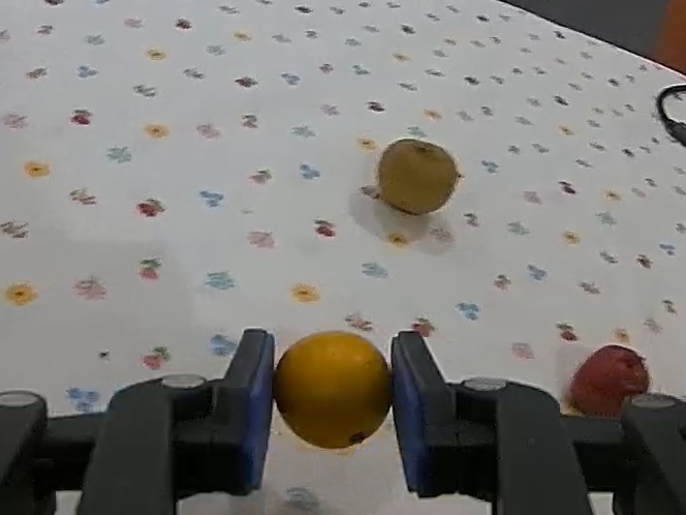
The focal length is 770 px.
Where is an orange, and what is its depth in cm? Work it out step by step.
Position in the image: (331, 374)
Edges: (332, 332), (332, 448)
Apparent size = 448 - 332 = 116 px
Actual size ≈ 2.1 cm
Depth = focal length * actual size / apparent size = 770 * 2.1 / 116 = 13.9 cm
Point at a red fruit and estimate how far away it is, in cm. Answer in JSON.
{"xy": [612, 374], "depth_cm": 21.5}
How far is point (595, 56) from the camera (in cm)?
46.9
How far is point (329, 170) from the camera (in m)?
0.28
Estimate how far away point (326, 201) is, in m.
0.26
